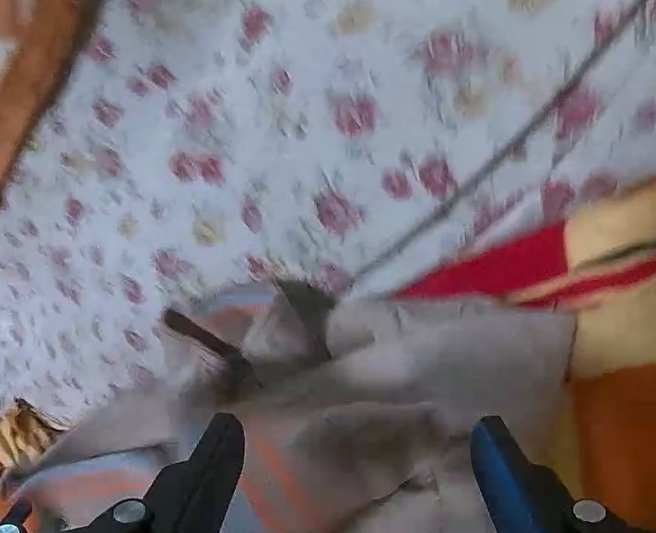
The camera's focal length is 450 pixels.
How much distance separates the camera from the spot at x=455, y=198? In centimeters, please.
About 24.0 centimeters

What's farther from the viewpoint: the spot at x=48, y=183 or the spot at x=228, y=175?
The spot at x=48, y=183

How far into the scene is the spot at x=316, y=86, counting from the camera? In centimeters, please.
About 25.5 centimeters

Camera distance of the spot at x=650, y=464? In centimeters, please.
About 12.5 centimeters

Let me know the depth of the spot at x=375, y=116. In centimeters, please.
About 24.2 centimeters

